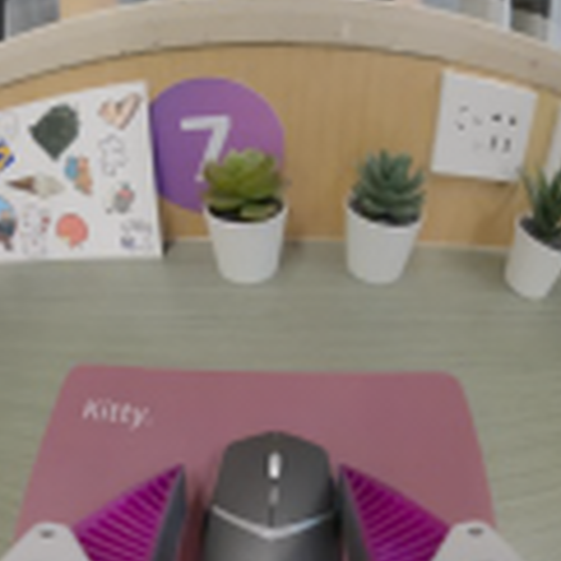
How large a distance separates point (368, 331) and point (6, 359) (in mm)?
270

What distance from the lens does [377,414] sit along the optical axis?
22.7 centimetres

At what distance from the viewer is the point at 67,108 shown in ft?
0.899

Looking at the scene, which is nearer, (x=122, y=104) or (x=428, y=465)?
(x=428, y=465)

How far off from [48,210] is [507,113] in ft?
1.322

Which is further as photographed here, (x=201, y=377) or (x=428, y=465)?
(x=201, y=377)

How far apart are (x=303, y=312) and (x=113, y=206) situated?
0.598 feet

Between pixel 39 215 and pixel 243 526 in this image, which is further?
pixel 39 215

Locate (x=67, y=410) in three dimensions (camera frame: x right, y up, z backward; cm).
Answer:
(-13.4, -8.0, -22.1)

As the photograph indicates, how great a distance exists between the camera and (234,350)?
0.875ft

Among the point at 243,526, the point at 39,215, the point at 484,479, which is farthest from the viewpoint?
the point at 39,215

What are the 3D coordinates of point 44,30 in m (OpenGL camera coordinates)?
(-0.179, 0.203, -0.229)

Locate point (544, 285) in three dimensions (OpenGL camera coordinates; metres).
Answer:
(0.231, 0.001, -0.299)

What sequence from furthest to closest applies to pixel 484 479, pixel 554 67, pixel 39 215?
pixel 39 215 → pixel 554 67 → pixel 484 479

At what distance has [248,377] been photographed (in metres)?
0.247

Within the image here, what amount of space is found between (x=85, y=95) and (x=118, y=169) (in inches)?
2.75

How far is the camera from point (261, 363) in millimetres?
257

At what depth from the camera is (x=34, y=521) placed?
0.162 metres

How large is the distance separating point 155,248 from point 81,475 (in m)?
0.205

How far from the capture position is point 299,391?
24.0 centimetres

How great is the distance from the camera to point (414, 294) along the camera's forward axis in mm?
311

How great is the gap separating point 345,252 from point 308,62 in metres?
0.164

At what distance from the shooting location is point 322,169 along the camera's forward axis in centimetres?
31.9
